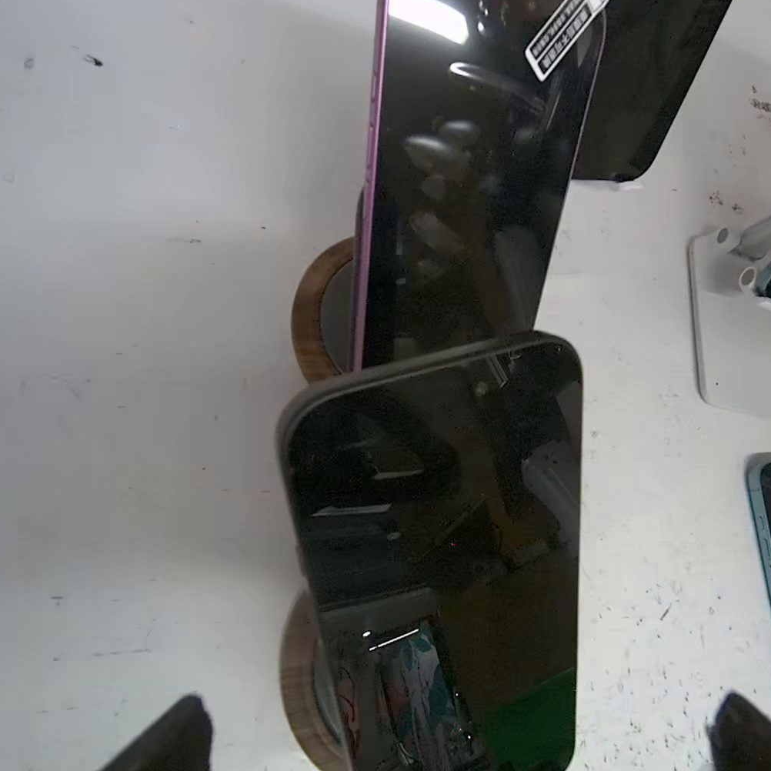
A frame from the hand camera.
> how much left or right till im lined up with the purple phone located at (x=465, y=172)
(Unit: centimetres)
Right 0.3 centimetres.
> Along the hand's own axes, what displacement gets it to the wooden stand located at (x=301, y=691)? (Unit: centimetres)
Left 6.0 centimetres, down 8.7 centimetres and forward 7.1 centimetres.
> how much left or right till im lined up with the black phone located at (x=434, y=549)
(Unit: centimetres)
Left 0.5 centimetres.
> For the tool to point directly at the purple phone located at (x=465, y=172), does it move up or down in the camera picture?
Up.
